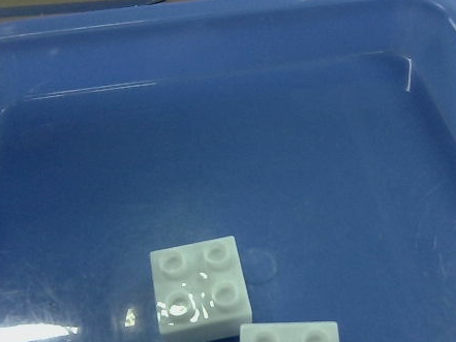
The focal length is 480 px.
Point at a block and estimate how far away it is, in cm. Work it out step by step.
Pixel: (202, 297)
Opposite edges: (190, 244), (209, 340)
Size in pixels = sqrt((209 - 190)^2 + (340 - 244)^2) = 98 px
Actual size ≈ 3.6 cm
Depth = focal length * actual size / size in pixels = 480 * 3.6 / 98 = 17.6 cm
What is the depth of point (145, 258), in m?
0.201
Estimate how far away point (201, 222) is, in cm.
21.0
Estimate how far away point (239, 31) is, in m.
0.247
